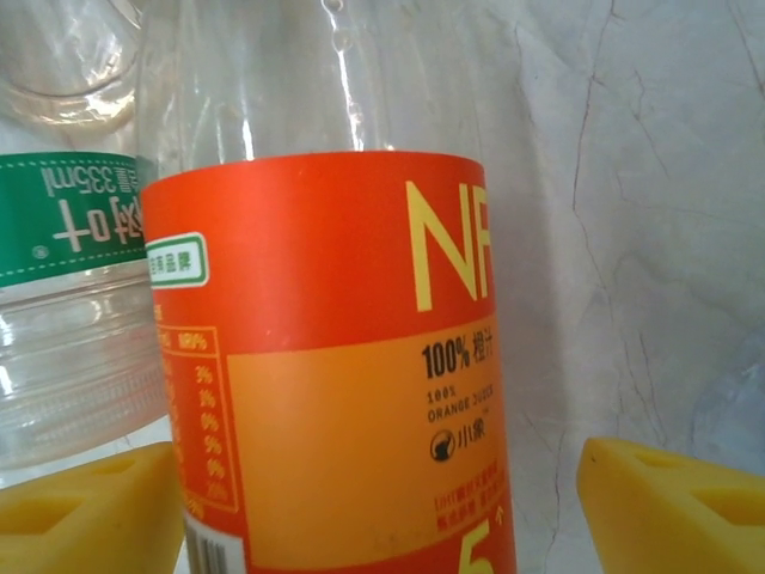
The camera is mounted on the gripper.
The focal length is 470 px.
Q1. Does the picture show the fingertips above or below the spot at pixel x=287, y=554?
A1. above

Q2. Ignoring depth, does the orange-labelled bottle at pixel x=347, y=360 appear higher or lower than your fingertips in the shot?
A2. higher

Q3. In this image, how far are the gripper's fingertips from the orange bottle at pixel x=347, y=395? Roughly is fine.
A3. roughly 4 cm

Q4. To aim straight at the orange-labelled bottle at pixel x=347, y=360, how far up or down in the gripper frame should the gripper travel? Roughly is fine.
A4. up by 4 cm

